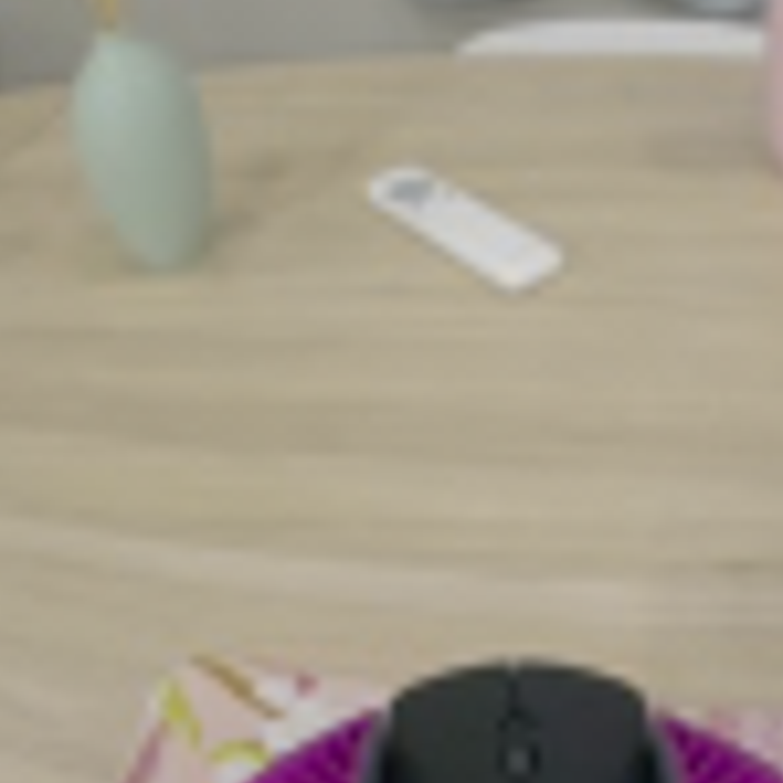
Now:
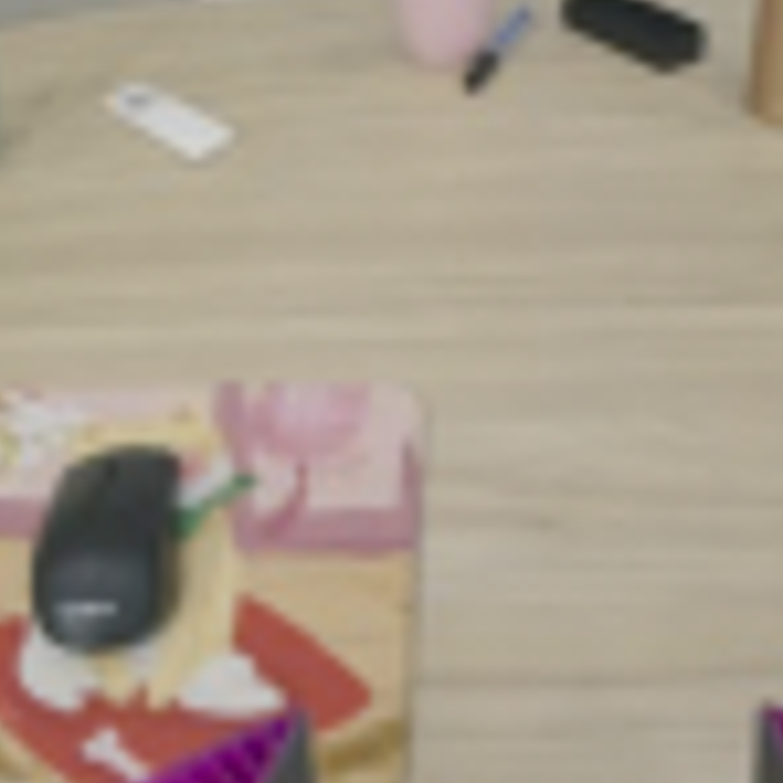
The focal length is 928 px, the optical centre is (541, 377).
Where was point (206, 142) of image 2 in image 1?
[522, 264]
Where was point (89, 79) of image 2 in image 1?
[332, 151]
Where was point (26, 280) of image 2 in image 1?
[273, 462]
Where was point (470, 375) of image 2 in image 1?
out of view
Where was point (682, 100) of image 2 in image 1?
out of view
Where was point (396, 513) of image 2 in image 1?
out of view
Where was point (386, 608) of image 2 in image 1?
out of view
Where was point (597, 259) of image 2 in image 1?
out of view
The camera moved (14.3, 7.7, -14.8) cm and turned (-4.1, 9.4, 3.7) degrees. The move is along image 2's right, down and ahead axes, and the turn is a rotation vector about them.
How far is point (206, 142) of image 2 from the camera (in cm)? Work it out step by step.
Match in image 1: (522, 264)
Lens distortion: too large to triangulate
Depth ~ 59.1 cm
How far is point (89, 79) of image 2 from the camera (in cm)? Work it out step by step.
Match in image 1: (332, 151)
Lens distortion: too large to triangulate
Depth ~ 69.8 cm
